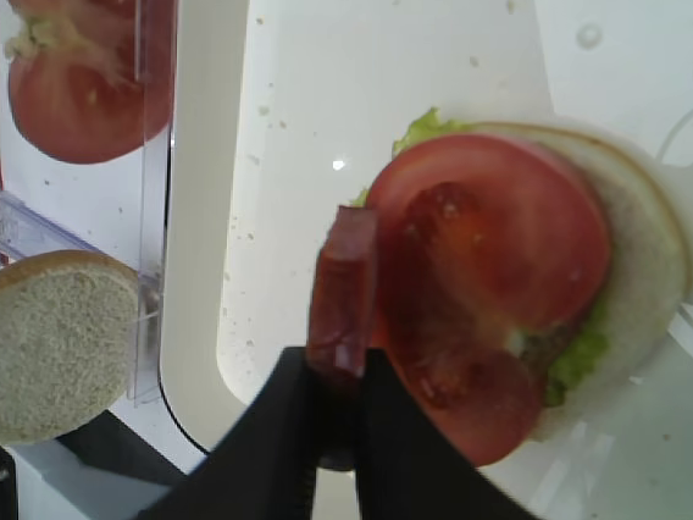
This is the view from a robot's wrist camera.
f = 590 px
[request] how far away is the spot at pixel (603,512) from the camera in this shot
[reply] It's 17.9 centimetres away.
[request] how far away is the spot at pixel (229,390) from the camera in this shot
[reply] It's 26.8 centimetres away.
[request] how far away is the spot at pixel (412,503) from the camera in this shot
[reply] It's 7.0 centimetres away.
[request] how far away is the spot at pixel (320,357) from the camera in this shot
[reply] It's 10.5 centimetres away.
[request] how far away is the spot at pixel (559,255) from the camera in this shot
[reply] It's 13.7 centimetres away.
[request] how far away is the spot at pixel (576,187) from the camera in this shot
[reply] It's 13.2 centimetres away.
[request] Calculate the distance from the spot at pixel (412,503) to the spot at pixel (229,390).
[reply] 20.9 centimetres
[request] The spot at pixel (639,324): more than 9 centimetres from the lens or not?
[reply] Yep
